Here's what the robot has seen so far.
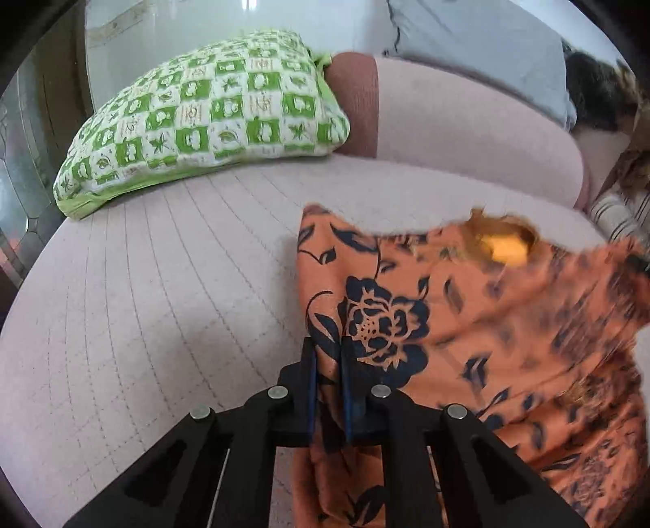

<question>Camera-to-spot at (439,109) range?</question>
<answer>39.2cm or so.</answer>
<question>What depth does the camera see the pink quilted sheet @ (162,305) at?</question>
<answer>Roughly 19.8cm.</answer>
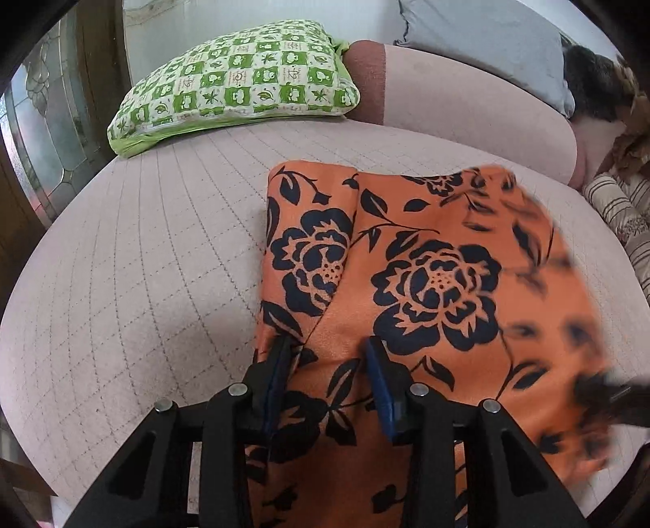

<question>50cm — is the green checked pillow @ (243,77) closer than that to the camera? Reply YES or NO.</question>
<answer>YES</answer>
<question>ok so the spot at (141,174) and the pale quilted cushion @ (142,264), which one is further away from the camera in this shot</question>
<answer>I think the spot at (141,174).</answer>
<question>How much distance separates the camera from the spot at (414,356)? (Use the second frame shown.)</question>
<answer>Looks like 12.7cm.</answer>
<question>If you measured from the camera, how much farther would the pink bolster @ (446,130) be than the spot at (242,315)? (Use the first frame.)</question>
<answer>Something like 20.8cm.</answer>
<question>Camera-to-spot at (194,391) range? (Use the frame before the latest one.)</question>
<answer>That's 15.0cm.</answer>
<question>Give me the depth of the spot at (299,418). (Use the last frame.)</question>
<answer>Its depth is about 10.3cm.</answer>
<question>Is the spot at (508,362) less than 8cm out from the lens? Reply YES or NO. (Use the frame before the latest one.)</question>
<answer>NO</answer>
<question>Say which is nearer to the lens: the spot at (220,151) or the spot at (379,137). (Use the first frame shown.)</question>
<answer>The spot at (220,151) is nearer.</answer>
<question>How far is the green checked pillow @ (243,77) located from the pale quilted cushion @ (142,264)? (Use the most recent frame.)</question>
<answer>Straight line: 35.5cm.</answer>
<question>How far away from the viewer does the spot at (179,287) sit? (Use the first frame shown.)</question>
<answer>The spot at (179,287) sits about 21.2cm away.</answer>
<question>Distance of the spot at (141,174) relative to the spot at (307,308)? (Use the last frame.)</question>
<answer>~41.0cm</answer>
